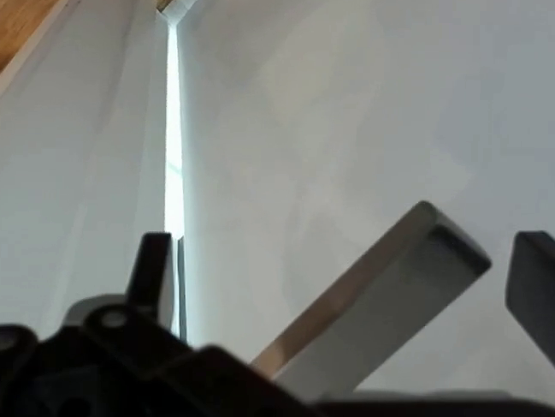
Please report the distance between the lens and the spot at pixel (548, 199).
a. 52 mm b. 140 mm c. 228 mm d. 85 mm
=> c
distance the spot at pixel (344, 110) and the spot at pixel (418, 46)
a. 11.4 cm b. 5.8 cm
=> b
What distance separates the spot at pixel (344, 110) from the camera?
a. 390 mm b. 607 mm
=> a
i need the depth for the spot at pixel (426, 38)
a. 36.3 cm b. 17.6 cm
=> a
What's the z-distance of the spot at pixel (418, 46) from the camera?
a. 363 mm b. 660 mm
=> a
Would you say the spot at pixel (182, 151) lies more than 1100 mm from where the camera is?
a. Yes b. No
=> b
